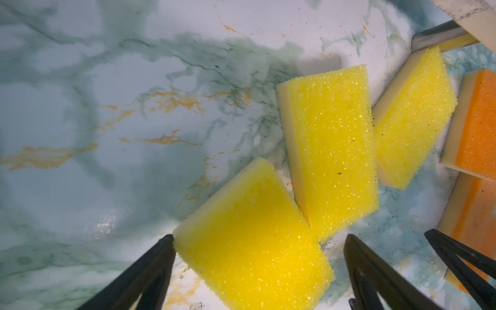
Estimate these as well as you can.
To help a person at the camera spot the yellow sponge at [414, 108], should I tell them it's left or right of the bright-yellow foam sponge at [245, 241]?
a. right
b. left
a. right
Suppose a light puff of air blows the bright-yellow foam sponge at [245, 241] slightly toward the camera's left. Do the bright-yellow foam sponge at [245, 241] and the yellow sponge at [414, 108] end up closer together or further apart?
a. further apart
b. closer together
a. further apart
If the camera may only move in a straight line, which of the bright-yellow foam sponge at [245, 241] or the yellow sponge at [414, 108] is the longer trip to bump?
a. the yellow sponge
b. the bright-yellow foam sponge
a. the yellow sponge
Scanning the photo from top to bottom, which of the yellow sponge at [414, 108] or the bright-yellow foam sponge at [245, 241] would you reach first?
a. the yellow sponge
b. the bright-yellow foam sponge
a. the yellow sponge
